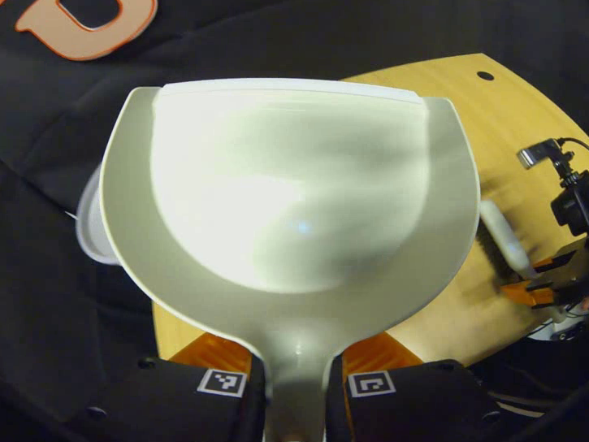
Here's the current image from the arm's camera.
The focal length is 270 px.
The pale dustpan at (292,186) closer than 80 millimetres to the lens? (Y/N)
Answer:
N
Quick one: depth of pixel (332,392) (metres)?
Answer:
Around 0.068 metres.
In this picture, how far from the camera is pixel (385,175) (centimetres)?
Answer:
Pixel (385,175) sits about 14.7 centimetres away.
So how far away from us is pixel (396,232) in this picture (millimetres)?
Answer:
About 144 millimetres.
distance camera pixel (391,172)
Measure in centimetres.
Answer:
14.7 centimetres, roughly.
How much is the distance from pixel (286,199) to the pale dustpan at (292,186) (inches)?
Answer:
0.4 inches or so.
